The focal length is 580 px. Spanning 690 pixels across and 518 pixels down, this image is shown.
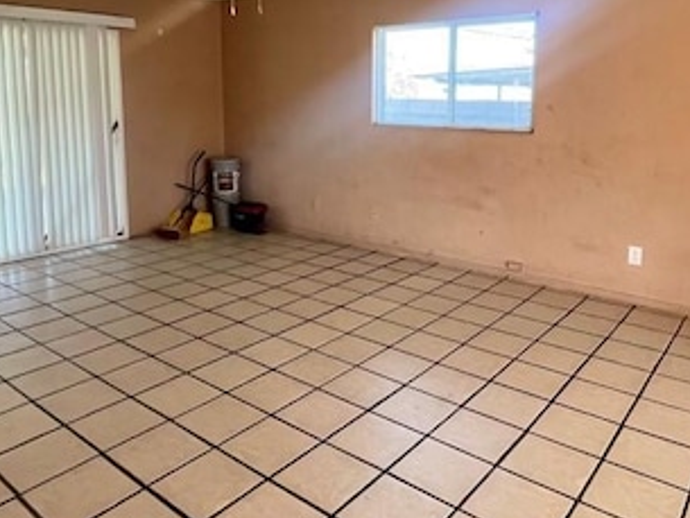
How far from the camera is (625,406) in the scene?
2579 millimetres

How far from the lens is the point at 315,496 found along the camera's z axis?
6.73ft

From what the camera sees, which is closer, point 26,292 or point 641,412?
point 641,412

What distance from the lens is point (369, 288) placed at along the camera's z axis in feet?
13.4

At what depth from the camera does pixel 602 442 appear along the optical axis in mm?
2334

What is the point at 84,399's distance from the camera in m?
2.62

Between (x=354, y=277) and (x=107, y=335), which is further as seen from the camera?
(x=354, y=277)

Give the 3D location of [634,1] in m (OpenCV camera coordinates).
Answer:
(1.73, -1.55, 3.28)

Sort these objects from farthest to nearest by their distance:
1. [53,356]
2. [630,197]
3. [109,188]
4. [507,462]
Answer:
[109,188]
[630,197]
[53,356]
[507,462]

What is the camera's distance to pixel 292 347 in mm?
3136

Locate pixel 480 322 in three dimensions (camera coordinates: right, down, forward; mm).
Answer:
(789, 336, 3475)

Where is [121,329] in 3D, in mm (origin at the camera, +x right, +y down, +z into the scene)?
(-1243, 357, 3352)

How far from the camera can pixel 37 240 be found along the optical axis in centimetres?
477

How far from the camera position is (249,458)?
224 centimetres

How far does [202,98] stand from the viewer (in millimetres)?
5614

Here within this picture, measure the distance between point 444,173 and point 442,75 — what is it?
739 millimetres

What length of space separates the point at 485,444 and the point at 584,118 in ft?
7.50

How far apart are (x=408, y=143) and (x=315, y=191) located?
3.60ft

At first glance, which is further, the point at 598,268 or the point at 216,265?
the point at 216,265

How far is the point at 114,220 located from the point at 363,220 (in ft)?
7.33

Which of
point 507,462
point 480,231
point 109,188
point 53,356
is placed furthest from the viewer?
point 109,188

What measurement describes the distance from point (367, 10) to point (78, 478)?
12.4 feet

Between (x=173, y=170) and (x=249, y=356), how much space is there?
122 inches
